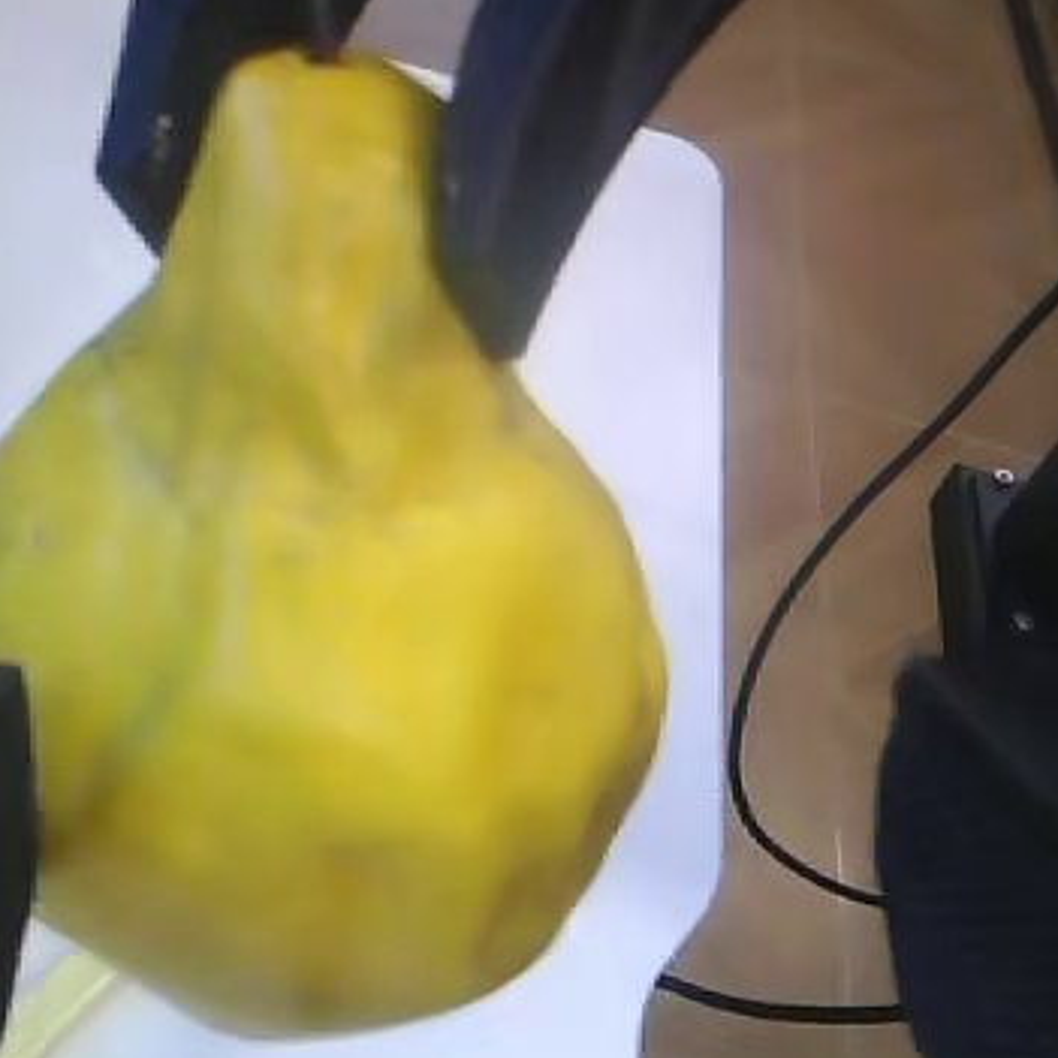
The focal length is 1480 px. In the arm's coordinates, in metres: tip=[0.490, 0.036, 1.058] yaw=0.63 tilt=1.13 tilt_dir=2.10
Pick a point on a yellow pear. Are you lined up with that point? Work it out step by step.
Yellow pear: at (314, 592)
Spot straight below the gripper: (461, 766)
Offset right in the image ≈ -0.014 m
Offset up in the image ≈ 0.009 m
Image right, in the arm's axes = (cos(yaw), sin(yaw)) = (cos(0.63), sin(0.63)) = (0.808, 0.589)
Image up, in the arm's axes = (-sin(yaw), cos(yaw)) = (-0.589, 0.808)
Move = offset right · image right + offset up · image up = -0.014 · (0.808, 0.589) + 0.009 · (-0.589, 0.808) = (-0.017, -0.001) m
Target = tip + move = (0.490, 0.036) + (-0.017, -0.001) = (0.473, 0.035) m
Distance to move = √((-0.017)² + (-0.001)²) = 0.017 m
Lined up (within 0.02 m)? 0.017 < 0.02, so yes
